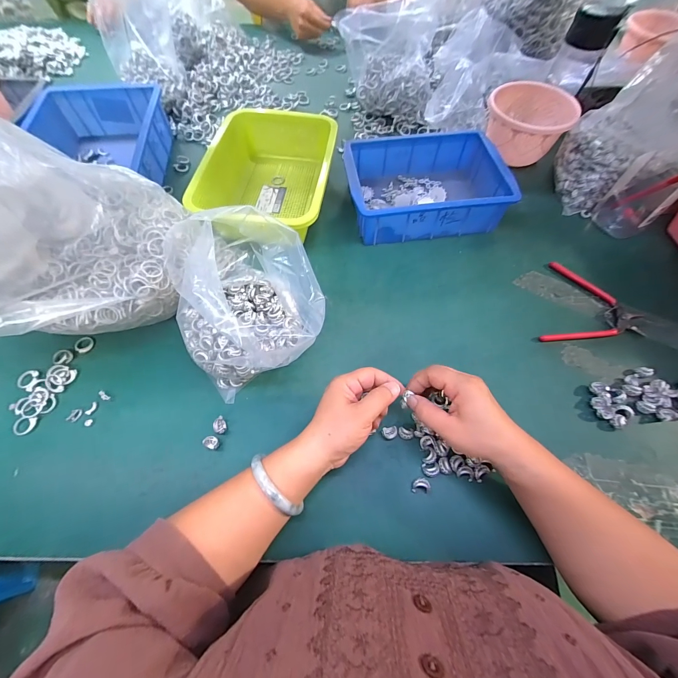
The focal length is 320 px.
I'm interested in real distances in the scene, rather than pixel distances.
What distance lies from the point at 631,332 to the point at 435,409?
334 millimetres

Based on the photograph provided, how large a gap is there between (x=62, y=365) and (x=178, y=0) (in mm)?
804

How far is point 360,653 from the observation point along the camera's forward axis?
186mm

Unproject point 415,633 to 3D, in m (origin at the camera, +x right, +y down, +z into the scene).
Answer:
(0.049, 0.190, 0.203)

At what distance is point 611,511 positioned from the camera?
276mm

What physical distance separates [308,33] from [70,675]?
1079 mm

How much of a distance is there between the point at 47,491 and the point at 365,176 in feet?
2.03

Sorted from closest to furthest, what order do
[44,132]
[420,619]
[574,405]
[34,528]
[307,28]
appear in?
[420,619], [34,528], [574,405], [44,132], [307,28]

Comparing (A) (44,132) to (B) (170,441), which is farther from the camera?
(A) (44,132)

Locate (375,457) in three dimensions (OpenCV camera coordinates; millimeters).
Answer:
(42, 136, 361)

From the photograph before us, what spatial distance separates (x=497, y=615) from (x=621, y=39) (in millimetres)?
1050

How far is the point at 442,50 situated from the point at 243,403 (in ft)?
2.55

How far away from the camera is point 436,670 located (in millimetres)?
185

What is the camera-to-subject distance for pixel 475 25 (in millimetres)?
574

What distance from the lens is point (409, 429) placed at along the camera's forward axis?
0.37 metres

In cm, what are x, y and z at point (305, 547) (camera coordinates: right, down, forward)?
(-3.5, 21.4, 32.3)

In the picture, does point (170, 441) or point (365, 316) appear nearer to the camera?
point (170, 441)

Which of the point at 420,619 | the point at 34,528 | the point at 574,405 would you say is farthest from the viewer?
the point at 574,405

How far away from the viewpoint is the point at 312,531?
33.0 cm

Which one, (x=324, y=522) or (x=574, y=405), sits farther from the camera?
(x=574, y=405)

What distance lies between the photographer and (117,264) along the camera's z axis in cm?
33.9

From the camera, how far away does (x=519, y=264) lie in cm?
49.0

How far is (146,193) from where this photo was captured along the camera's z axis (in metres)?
0.38
